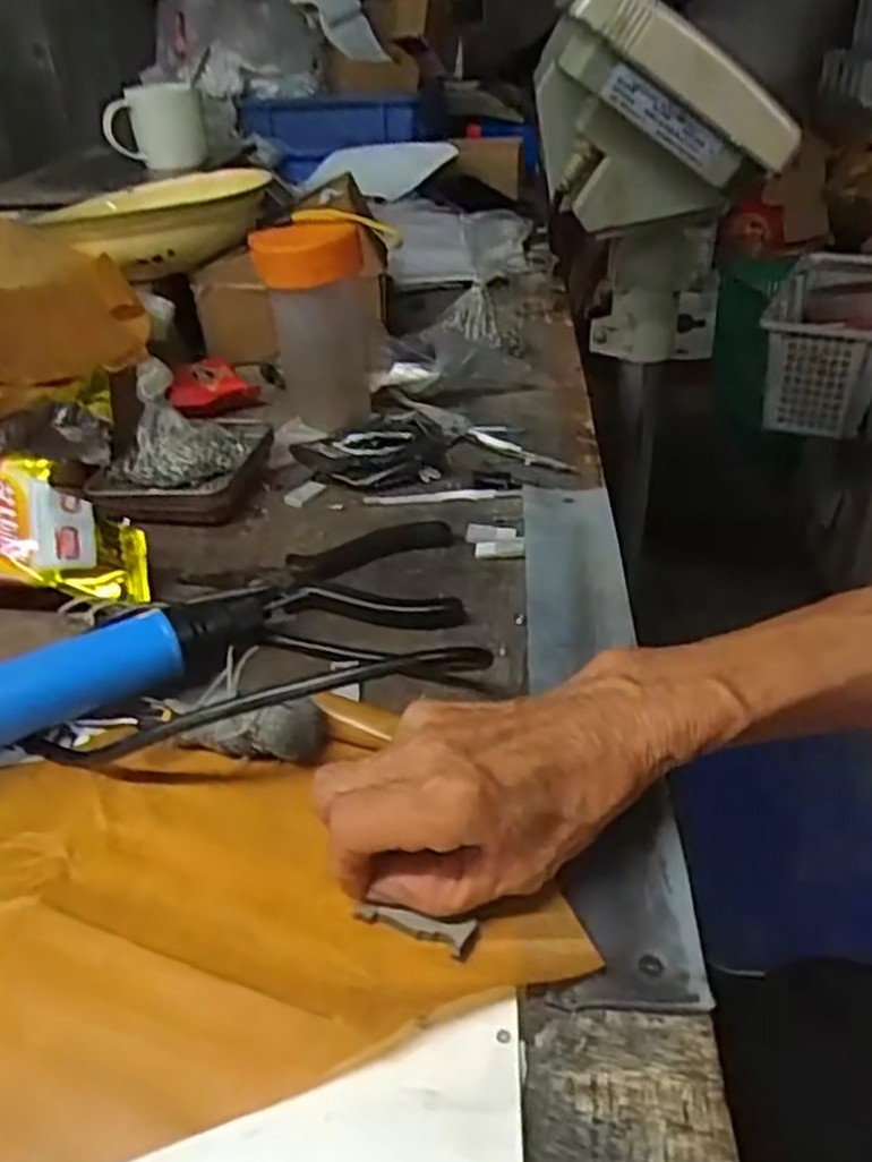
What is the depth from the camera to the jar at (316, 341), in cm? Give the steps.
Edge pixels: (297, 222), (339, 431)
Physical size parallel to the image plane: about 15.1 cm
Size in the image = sqrt((339 - 297)^2 + (431 - 222)^2) = 213 px
Focal length: about 890 px
Distance = focal length * physical size / size in the image = 890 * 15.1 / 213 = 63.1 cm
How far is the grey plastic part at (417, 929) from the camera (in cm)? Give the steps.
Edge pixels: (354, 914), (478, 932)
Physical size parallel to the image plane: about 4.3 cm
Size in the image = sqrt((478 - 354)^2 + (932 - 914)^2) = 125 px
Distance = focal length * physical size / size in the image = 890 * 4.3 / 125 = 30.6 cm
